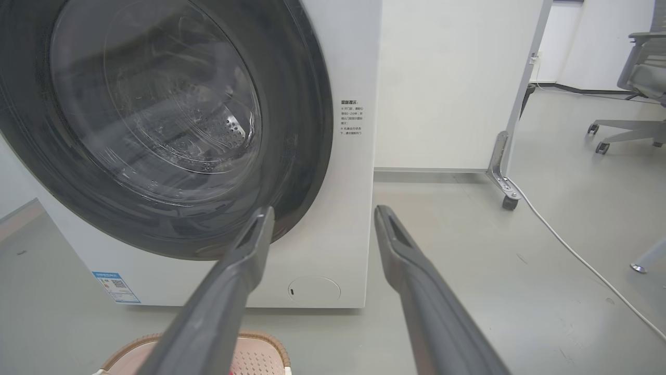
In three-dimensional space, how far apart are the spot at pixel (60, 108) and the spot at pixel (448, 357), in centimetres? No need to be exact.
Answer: 52 centimetres
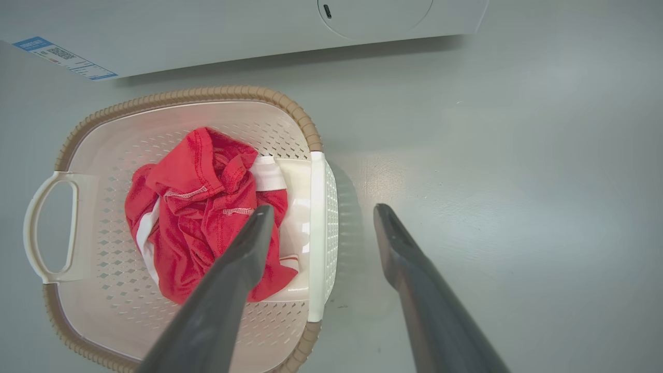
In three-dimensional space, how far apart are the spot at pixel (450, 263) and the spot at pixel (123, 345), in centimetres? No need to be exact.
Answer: 33 centimetres
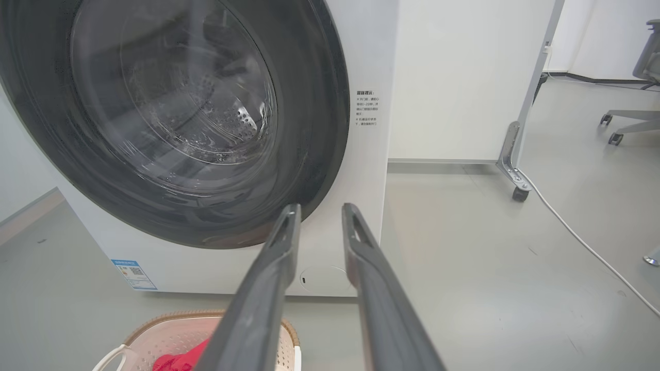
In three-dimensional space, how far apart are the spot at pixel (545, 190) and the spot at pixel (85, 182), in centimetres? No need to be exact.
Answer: 130 centimetres
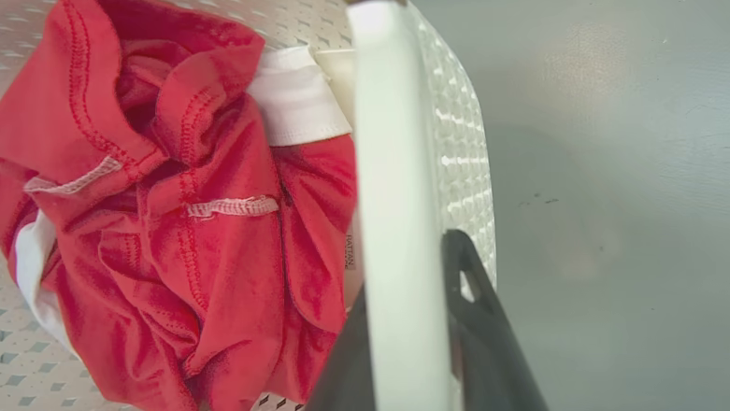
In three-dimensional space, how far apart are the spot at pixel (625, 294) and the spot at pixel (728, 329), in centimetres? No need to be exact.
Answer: 9 centimetres
